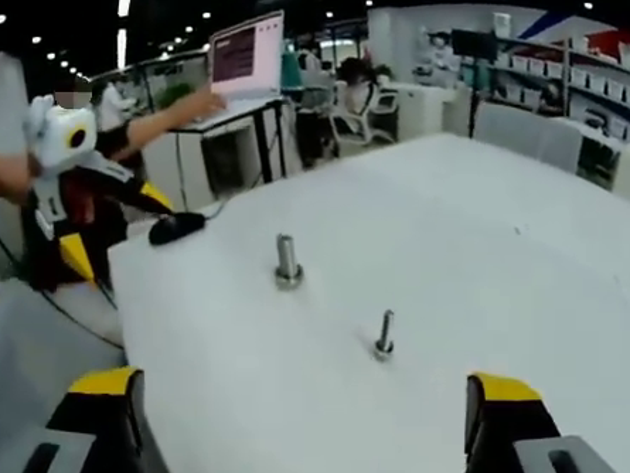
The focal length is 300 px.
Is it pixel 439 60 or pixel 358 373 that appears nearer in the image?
pixel 358 373

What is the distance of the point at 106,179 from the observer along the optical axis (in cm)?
28.3

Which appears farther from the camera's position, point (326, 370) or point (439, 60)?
point (439, 60)

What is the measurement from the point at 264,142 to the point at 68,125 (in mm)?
767

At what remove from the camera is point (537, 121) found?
0.79 metres

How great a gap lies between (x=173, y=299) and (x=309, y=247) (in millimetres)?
208

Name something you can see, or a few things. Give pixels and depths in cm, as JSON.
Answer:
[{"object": "small bolt", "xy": [384, 336], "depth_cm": 25.9}, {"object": "large bolt", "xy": [288, 262], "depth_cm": 35.3}]

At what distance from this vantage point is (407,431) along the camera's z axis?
0.20 meters

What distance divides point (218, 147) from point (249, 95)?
1.50 metres

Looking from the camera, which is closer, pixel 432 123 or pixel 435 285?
pixel 435 285

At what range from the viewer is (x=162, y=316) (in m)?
0.33

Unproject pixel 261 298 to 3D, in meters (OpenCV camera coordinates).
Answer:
(-0.065, 0.075, 0.355)

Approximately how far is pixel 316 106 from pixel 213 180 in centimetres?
97.3

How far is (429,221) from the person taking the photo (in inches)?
19.18

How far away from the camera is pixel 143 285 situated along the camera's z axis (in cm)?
38.4

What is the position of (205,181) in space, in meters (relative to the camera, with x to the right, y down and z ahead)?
(-0.768, -0.393, 2.010)

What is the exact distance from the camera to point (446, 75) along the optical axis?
338.8 cm

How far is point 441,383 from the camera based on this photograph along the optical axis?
0.778 ft
